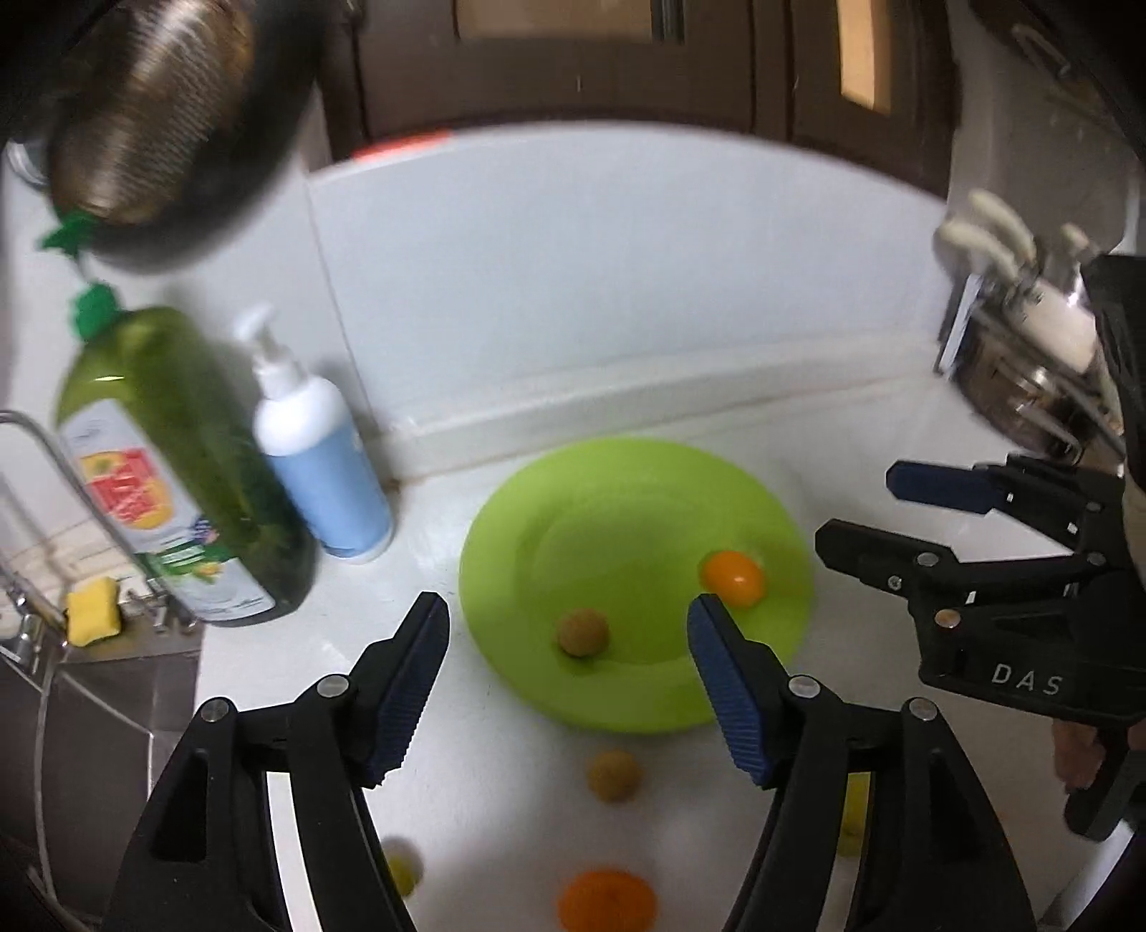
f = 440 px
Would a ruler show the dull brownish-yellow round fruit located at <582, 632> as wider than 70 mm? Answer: No.
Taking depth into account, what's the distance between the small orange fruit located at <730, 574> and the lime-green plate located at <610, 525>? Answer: 94 mm.
